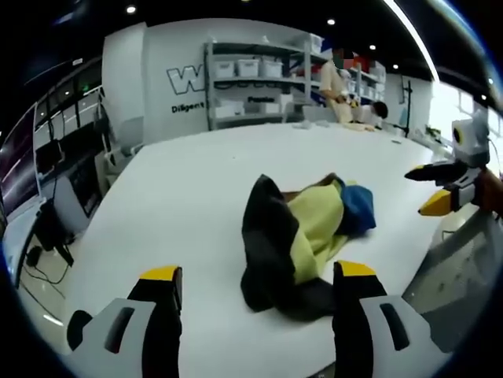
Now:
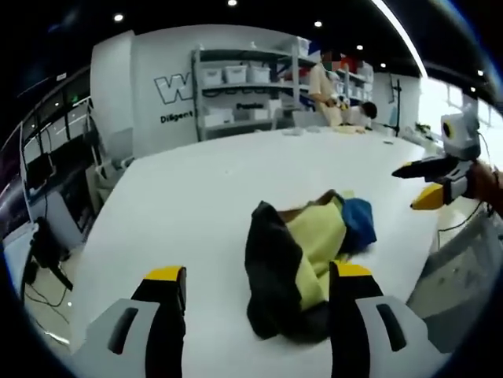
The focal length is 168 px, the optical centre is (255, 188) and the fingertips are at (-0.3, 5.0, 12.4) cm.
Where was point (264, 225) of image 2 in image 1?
[263, 198]
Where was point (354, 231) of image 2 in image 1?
[353, 215]
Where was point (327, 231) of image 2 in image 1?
[325, 209]
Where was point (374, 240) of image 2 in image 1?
[373, 226]
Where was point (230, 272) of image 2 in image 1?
[227, 247]
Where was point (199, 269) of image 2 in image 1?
[197, 249]
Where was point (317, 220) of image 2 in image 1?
[316, 199]
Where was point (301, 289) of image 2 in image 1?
[295, 260]
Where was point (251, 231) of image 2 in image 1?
[249, 202]
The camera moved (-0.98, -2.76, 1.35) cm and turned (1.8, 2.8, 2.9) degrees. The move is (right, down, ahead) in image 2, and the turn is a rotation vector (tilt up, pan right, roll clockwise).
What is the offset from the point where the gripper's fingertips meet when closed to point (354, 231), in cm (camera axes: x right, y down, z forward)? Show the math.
Same point in image 1: (353, 215)
Lens distortion: too large to triangulate
Depth by eye ≈ 23.0 cm
Right of the camera ≈ 16.1 cm
Down from the camera ≈ 7.0 cm
From the fingertips = (right, down, depth) - fingertips = (16.1, 7.0, 23.0) - (-0.3, 5.0, 12.4) = (16.4, 2.0, 10.6) cm
Between the fingers? no
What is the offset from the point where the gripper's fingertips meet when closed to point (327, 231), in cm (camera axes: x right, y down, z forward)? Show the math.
Same point in image 1: (325, 209)
Lens distortion: too large to triangulate
Depth by eye ≈ 21.6 cm
Right of the camera ≈ 10.2 cm
Down from the camera ≈ 6.0 cm
From the fingertips = (right, down, depth) - fingertips = (10.2, 6.0, 21.6) - (-0.3, 5.0, 12.4) = (10.5, 1.0, 9.2) cm
Between the fingers? no
